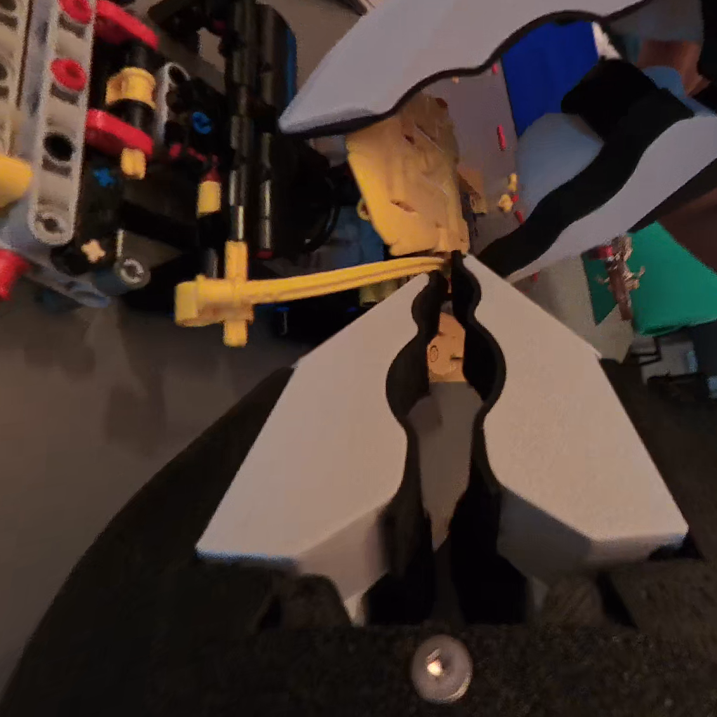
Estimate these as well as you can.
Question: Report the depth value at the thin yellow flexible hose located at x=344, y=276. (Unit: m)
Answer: around 0.13 m

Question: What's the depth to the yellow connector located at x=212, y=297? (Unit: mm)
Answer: around 109 mm

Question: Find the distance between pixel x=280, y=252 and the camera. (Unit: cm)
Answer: around 13 cm

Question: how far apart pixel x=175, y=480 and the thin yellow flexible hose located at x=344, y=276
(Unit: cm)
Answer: around 6 cm

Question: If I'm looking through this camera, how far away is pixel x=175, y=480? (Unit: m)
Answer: around 0.08 m

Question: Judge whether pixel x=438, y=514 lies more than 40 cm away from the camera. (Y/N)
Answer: N

